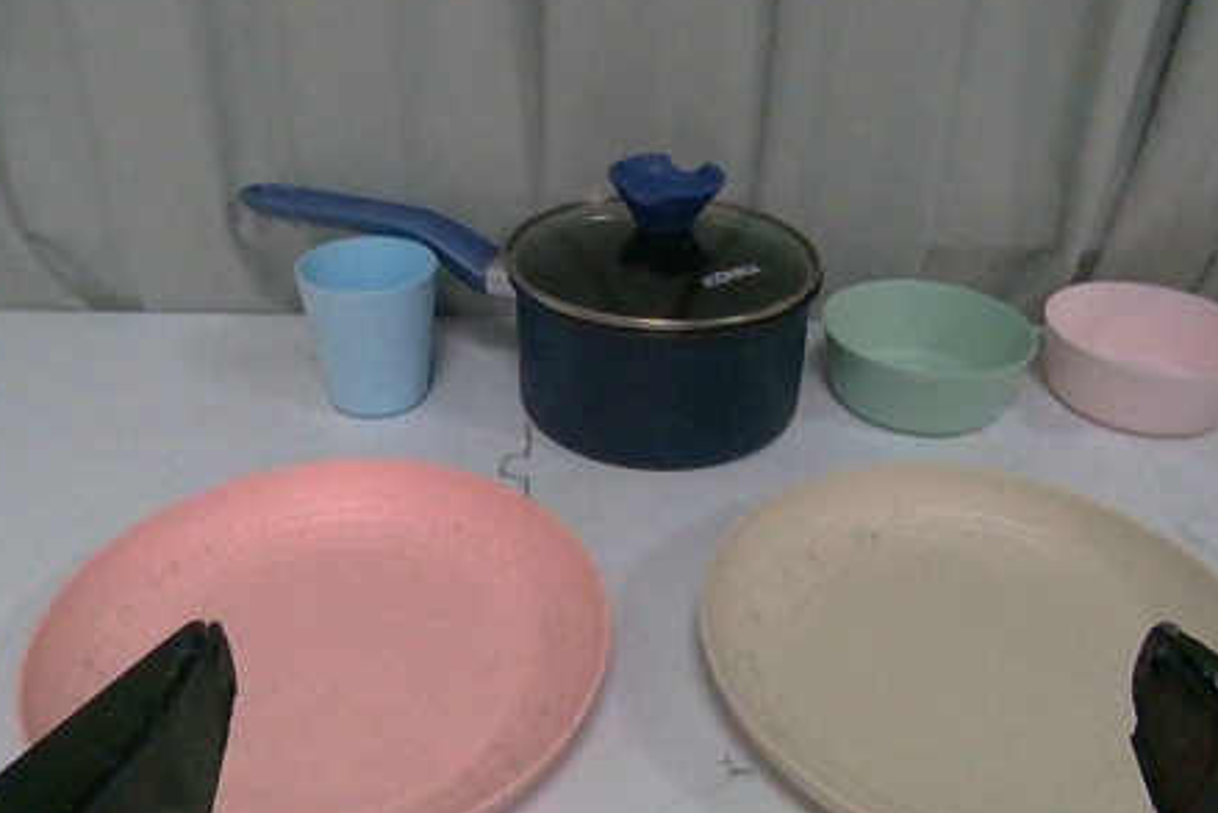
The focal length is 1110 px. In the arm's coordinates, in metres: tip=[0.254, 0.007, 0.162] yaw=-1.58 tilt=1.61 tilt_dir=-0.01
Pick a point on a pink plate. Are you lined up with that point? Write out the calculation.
Pink plate: pixel (326, 647)
Where the gripper would land if lowered vertically: below the picture
Gap right in the picture ≈ -0.102 m
Gap up in the picture ≈ 0.281 m
Picture right, in the arm's axes = (cos(yaw), sin(yaw)) = (cos(-1.58), sin(-1.58)) = (-0.009, -1.000)
Picture up, in the arm's axes = (-sin(yaw), cos(yaw)) = (1.000, -0.009)
Move = gap right × picture right + gap up × picture up = -0.102 × (-0.009, -1.000) + 0.281 × (1.000, -0.009) = (0.282, 0.099) m
New position = tip + move = (0.254, 0.007) + (0.282, 0.099) = (0.536, 0.106) m
Length of the move = √(0.282² + 0.099²) = 0.299 m
Lined up (within 0.02 m)? 0.299 ≥ 0.02, so no
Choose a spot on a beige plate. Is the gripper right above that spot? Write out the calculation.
Beige plate: pixel (978, 664)
Where the gripper would land if lowered vertically: below the picture
Gap right in the picture ≈ 0.166 m
Gap up in the picture ≈ 0.267 m
Picture right, in the arm's axes = (cos(yaw), sin(yaw)) = (cos(-1.58), sin(-1.58)) = (-0.009, -1.000)
Picture up, in the arm's axes = (-sin(yaw), cos(yaw)) = (1.000, -0.009)
Move = gap right × picture right + gap up × picture up = 0.166 × (-0.009, -1.000) + 0.267 × (1.000, -0.009) = (0.266, -0.168) m
New position = tip + move = (0.254, 0.007) + (0.266, -0.168) = (0.520, -0.161) m
Length of the move = √(0.266² + (-0.168)²) = 0.315 m
Lined up (within 0.02 m)? 0.315 ≥ 0.02, so no
